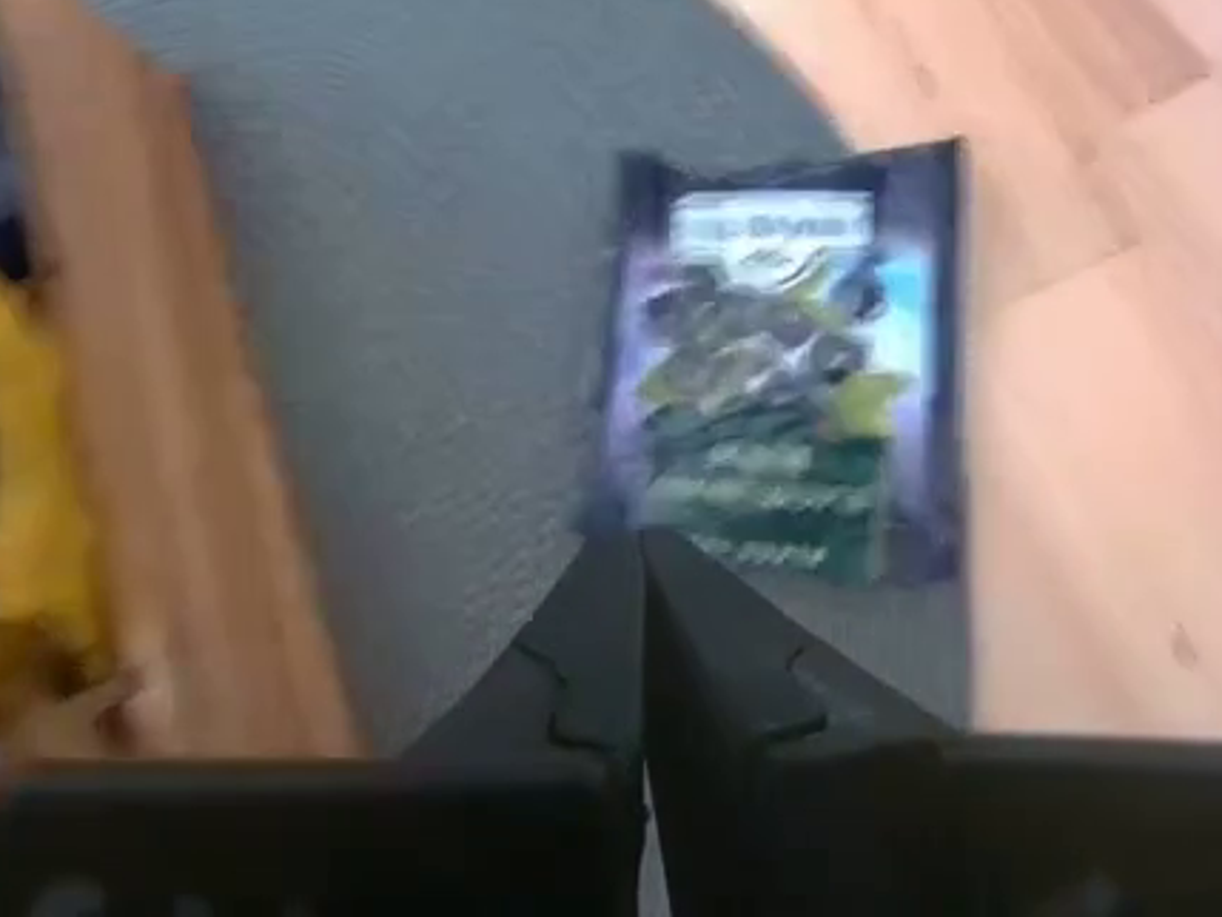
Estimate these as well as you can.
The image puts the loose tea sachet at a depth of 162 millimeters.
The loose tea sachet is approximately 61 millimeters in width.
